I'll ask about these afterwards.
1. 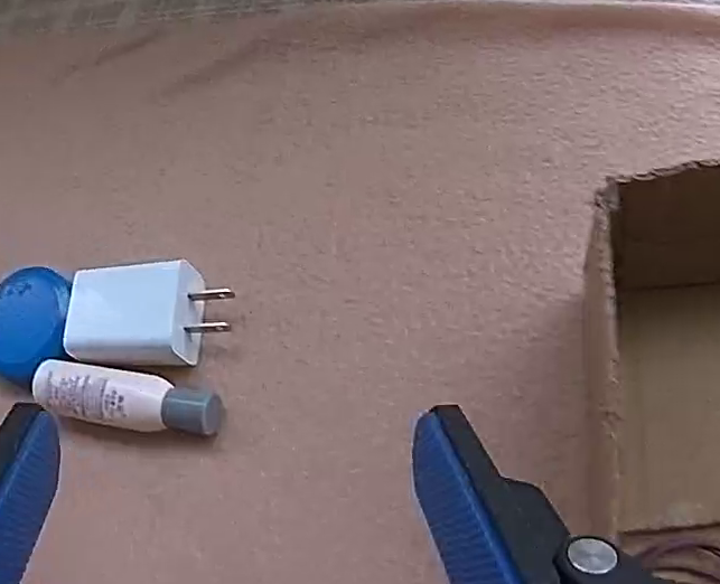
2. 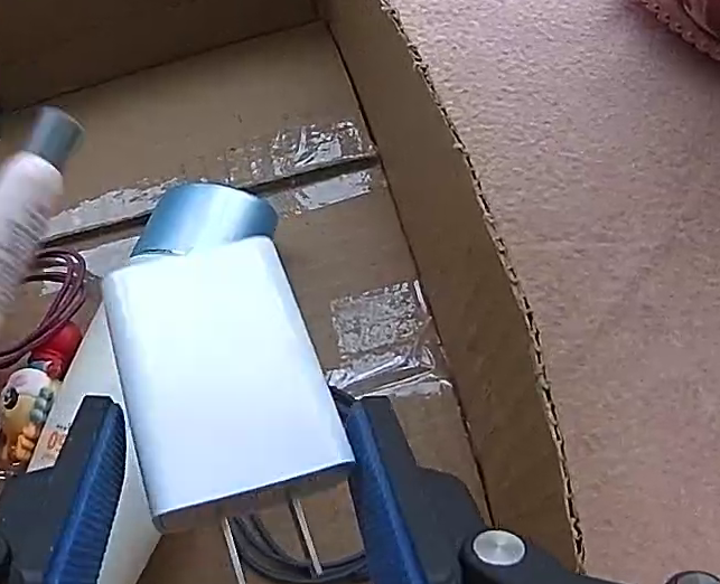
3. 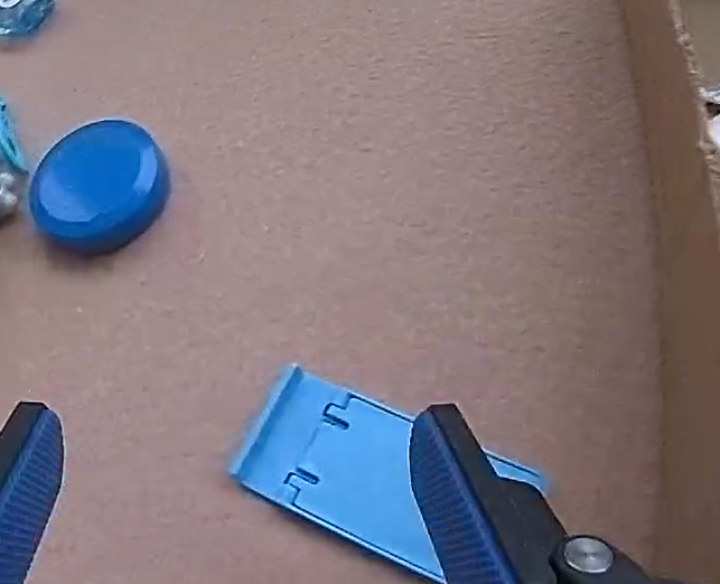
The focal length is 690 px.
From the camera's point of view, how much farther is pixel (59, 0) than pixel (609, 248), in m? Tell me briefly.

0.08 m farther.

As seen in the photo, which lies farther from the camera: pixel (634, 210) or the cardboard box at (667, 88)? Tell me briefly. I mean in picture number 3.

Looks like pixel (634, 210).

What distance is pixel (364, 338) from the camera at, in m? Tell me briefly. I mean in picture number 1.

0.24 m, roughly.

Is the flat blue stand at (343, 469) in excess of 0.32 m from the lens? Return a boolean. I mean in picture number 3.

false

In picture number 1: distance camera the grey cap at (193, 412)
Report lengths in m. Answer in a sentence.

That's 0.22 m.

